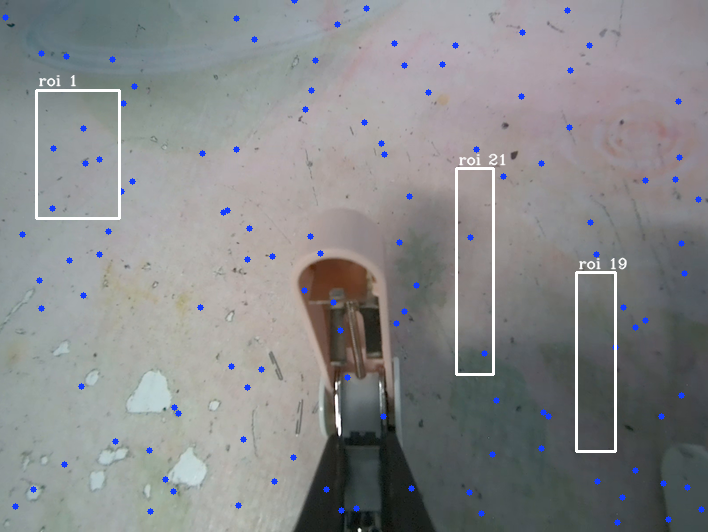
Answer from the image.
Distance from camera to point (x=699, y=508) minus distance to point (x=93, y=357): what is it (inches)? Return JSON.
{"answer_in": -2.2}
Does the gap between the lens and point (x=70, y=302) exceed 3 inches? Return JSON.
{"answer": true}
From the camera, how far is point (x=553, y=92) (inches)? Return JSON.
{"answer_in": 5.7}
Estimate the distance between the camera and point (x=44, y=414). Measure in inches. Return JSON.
{"answer_in": 5.4}
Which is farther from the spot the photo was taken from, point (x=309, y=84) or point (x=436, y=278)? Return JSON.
{"answer": "point (x=309, y=84)"}
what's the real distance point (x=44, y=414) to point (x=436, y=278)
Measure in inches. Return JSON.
{"answer_in": 7.4}
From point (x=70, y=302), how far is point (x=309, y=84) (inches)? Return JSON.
{"answer_in": 6.4}
